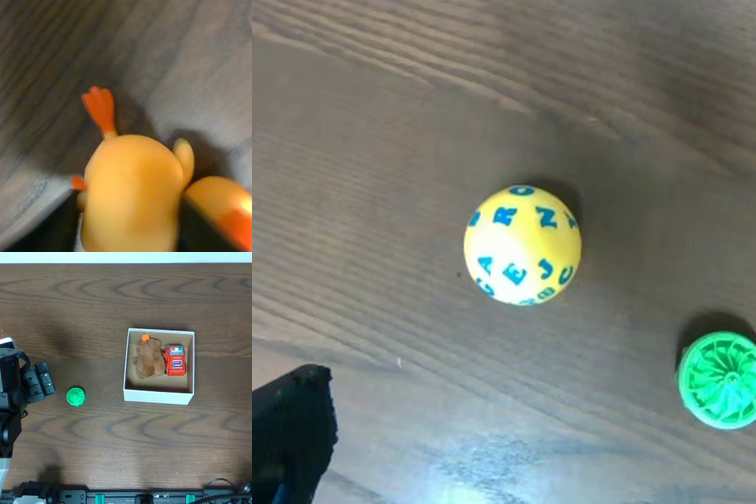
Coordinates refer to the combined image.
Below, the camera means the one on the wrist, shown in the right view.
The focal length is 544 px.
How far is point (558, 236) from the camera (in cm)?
28.7
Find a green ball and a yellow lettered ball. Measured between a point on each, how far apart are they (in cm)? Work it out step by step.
Green ball: pixel (725, 379), depth ≈ 29.9 cm
Yellow lettered ball: pixel (522, 244), depth ≈ 28.0 cm
Gap across the image ≈ 13.3 cm
Depth gap = 29.9 − 28.0 = 1.9 cm
Total distance = √(gap across the image² + depth gap²) = √(13.3² + 1.9²) = 13.4 cm
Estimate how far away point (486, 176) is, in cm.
35.6
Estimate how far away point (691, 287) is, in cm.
33.8
